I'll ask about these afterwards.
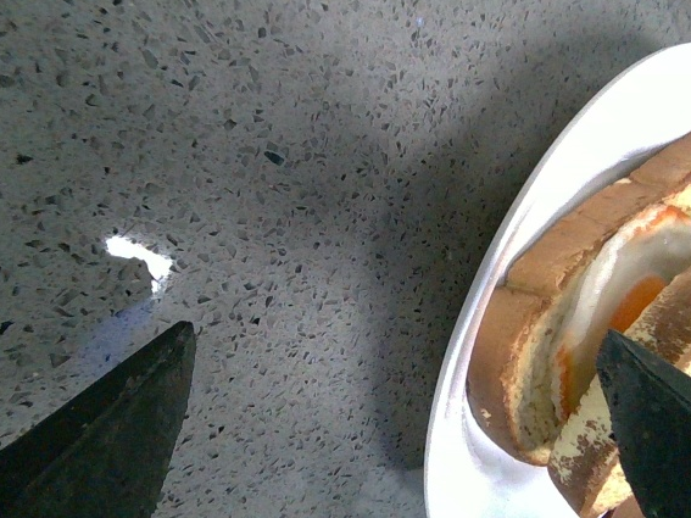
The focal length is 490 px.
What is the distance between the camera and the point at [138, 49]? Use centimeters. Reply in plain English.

From the viewpoint of this photo, the point at [138, 49] is 9.1 centimeters away.

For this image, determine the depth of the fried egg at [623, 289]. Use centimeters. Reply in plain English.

The fried egg at [623, 289] lies at roughly 17.4 centimeters from the camera.

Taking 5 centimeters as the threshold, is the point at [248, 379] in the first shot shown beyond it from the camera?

yes

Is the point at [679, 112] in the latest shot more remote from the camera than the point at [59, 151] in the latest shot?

yes

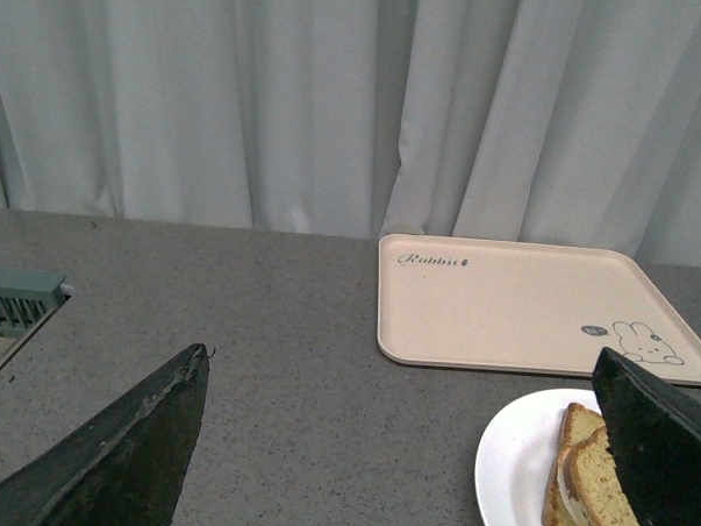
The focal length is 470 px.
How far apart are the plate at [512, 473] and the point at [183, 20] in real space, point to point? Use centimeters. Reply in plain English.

The direct distance between the plate at [512, 473] and the point at [183, 20] works out to 60.5 centimeters.

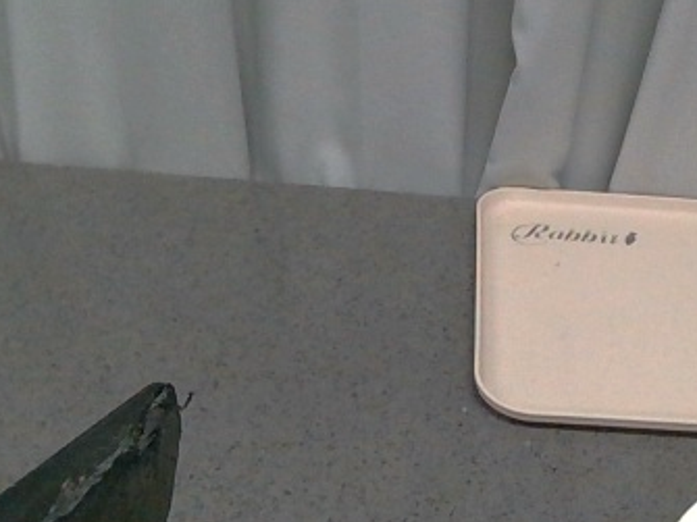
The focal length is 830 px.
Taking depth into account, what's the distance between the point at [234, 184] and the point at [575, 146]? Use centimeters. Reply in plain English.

From the point at [234, 184] to the point at [575, 146] it is 28.8 centimeters.

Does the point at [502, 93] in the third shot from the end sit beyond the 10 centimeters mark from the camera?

yes

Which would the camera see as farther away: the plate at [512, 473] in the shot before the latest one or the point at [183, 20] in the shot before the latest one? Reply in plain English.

Comparing the point at [183, 20] in the shot before the latest one and the plate at [512, 473] in the shot before the latest one, the more distant object is the point at [183, 20] in the shot before the latest one.

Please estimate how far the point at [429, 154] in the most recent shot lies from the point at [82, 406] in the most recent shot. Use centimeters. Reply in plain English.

The direct distance between the point at [429, 154] in the most recent shot and the point at [82, 406] in the most recent shot works out to 33.5 centimeters.

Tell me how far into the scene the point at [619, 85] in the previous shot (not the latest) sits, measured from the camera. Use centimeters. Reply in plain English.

The point at [619, 85] in the previous shot (not the latest) sits 56.9 centimeters from the camera.

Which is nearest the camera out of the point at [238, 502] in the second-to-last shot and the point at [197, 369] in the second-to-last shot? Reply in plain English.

Of the point at [197, 369] in the second-to-last shot and the point at [238, 502] in the second-to-last shot, the one nearer the lens is the point at [197, 369] in the second-to-last shot.

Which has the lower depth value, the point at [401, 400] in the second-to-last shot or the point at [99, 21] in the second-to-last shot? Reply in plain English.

Of the point at [401, 400] in the second-to-last shot and the point at [99, 21] in the second-to-last shot, nearest the camera position is the point at [401, 400] in the second-to-last shot.

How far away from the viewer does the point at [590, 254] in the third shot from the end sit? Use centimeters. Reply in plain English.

The distance between the lens and the point at [590, 254] in the third shot from the end is 17.2 centimeters.

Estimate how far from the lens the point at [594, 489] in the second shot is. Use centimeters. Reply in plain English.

Relative to the camera, the point at [594, 489] in the second shot sits at a depth of 30.6 centimeters.

